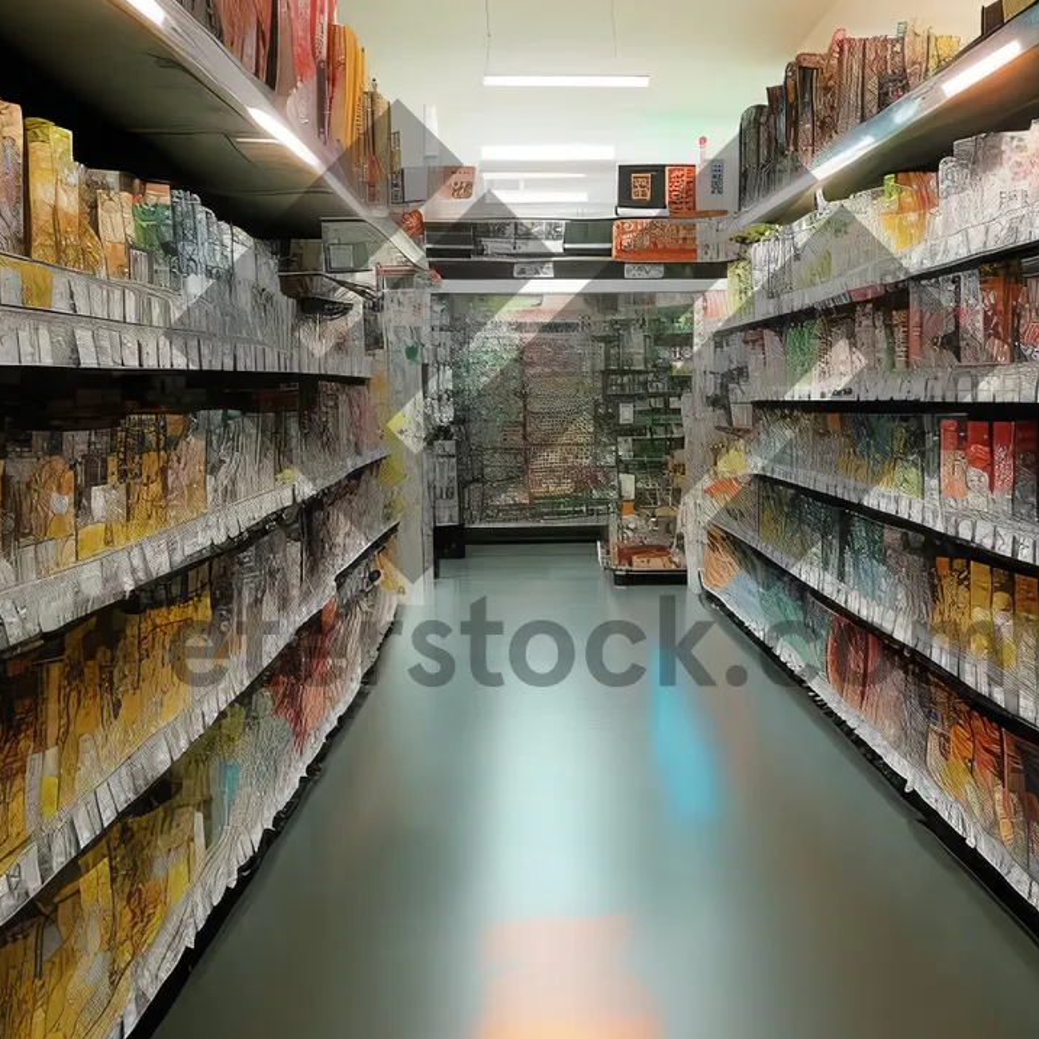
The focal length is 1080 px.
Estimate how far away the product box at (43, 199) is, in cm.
189.6
